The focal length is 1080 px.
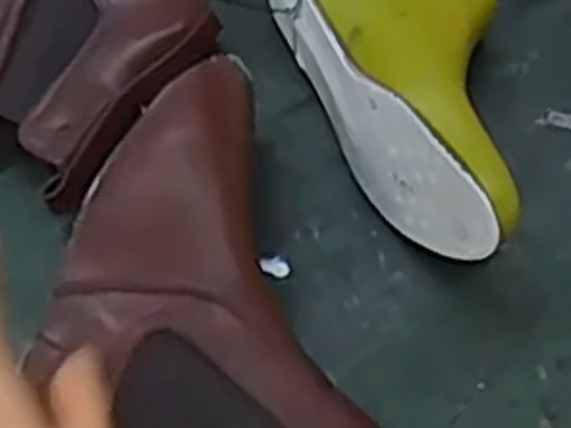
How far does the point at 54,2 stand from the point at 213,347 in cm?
26.3

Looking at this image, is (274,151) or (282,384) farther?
(274,151)

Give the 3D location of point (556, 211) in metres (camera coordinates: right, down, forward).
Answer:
(0.151, -0.001, 0.590)

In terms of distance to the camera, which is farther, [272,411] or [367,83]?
[367,83]

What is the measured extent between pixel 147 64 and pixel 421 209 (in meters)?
0.20

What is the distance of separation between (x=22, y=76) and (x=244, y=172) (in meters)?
0.16

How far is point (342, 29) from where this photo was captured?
607 mm

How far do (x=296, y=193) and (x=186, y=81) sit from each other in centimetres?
10.4

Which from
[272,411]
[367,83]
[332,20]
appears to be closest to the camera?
[272,411]

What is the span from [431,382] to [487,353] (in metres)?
0.03

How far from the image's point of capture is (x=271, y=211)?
2.039 ft

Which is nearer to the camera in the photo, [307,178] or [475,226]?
[475,226]

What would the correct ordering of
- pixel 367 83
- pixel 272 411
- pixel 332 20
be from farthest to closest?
pixel 332 20, pixel 367 83, pixel 272 411

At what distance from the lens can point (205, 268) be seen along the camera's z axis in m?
0.51

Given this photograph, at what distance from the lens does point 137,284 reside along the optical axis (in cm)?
51.4

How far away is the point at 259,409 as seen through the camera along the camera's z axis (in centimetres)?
49.0

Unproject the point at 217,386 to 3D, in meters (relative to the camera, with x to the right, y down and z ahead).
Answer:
(-0.030, 0.077, 0.492)

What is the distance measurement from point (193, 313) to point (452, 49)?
0.663 feet

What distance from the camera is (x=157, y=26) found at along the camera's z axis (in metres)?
0.65

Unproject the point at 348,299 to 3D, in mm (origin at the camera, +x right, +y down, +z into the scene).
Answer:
(34, 46, 576)

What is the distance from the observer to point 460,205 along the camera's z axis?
0.53 metres

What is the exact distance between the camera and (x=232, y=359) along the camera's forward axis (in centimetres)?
50.2

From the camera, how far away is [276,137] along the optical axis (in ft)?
2.14
